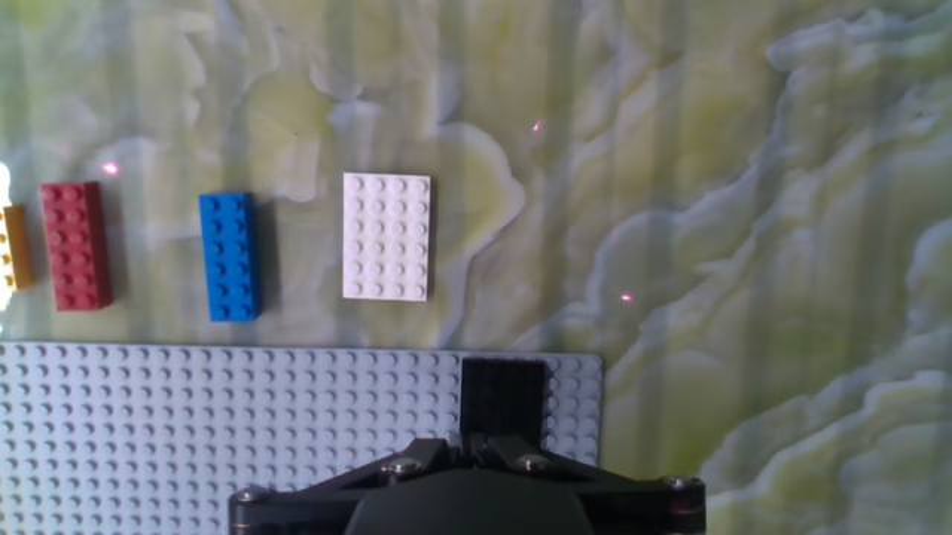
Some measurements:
If this image loads line by line from the top down, which of the white brick at (x=387, y=235) or the grey baseplate appears on screen first? The white brick
If the grey baseplate were pushed to the right in the image, would it end up nearer the photo's centre? Yes
Listing them right to left as the camera sees them, which should I name first, the grey baseplate or the black brick at (x=502, y=399)? The black brick
If a gradient fades the image to black at its top edge, which of the grey baseplate or the blue brick at (x=228, y=257) would be dimmed more? The blue brick
When a scanner sweeps this picture from top to bottom, does it reach the blue brick at (x=228, y=257) earlier than the black brick at (x=502, y=399)? Yes
